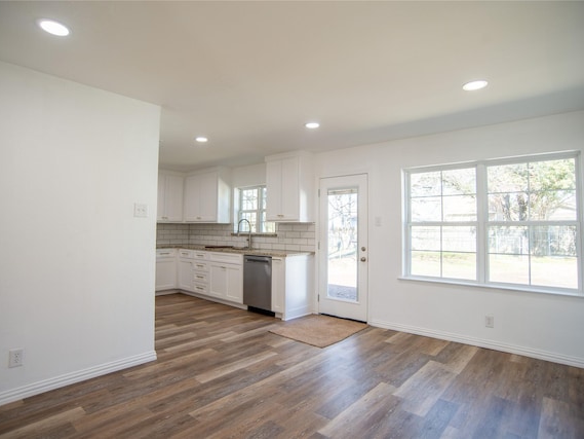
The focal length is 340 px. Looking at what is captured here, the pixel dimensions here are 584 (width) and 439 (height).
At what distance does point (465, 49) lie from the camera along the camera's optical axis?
2147mm

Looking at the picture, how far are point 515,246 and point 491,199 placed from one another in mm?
541

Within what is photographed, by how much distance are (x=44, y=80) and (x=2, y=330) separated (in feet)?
5.97

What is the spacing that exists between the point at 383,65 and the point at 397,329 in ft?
10.1

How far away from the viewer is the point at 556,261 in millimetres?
3296

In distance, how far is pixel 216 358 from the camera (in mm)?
3180

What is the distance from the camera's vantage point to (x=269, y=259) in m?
4.76

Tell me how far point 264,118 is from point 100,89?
4.83ft

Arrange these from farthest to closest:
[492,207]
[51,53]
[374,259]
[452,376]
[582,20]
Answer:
1. [374,259]
2. [492,207]
3. [452,376]
4. [51,53]
5. [582,20]

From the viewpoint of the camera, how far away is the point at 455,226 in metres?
3.89

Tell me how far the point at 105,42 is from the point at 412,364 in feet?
11.4

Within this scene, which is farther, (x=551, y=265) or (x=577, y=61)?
(x=551, y=265)

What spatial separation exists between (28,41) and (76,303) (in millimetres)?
1853

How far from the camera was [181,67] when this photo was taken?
2.39 metres

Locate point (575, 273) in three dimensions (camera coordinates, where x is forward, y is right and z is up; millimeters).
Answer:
(3195, 2672, -513)

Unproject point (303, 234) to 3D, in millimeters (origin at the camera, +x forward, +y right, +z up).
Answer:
(5139, 172, -236)

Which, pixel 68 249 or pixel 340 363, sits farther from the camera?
pixel 340 363

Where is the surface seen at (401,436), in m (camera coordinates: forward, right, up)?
(2.02, 0.66, -1.30)

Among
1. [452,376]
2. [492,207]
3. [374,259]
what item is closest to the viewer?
[452,376]

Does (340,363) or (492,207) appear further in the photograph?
(492,207)

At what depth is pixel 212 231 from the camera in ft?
21.9

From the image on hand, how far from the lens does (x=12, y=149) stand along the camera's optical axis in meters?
2.35

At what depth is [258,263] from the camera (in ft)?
16.0
